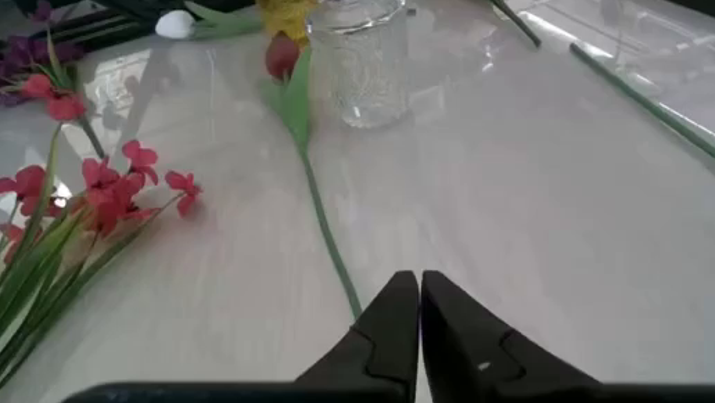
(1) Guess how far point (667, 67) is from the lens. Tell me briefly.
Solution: Maybe 31.1 cm.
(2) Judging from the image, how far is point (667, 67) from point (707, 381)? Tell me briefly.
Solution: Around 24.4 cm, point to point.
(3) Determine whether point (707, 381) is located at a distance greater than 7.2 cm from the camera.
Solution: Yes.
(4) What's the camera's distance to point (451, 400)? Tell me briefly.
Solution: 7.5 cm or so.
